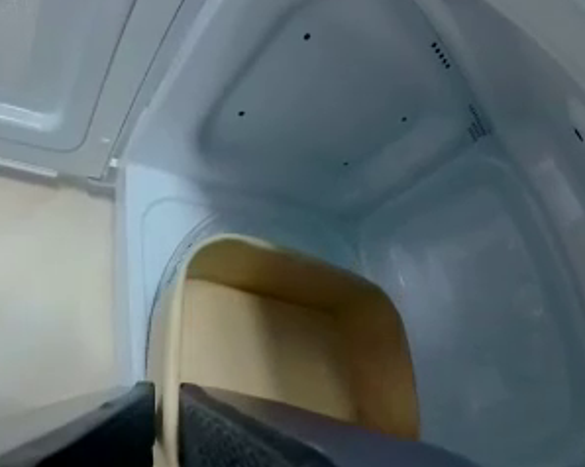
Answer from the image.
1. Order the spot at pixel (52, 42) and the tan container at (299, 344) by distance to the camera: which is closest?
the spot at pixel (52, 42)
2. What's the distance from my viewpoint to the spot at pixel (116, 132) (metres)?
approx. 0.153 m
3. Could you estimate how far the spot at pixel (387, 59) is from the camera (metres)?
approx. 0.183 m
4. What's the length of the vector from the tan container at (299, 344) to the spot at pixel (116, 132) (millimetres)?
approx. 170 mm
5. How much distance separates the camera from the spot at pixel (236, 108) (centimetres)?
approx. 17.4 cm
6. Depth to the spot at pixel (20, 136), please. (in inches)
approx. 4.9 in
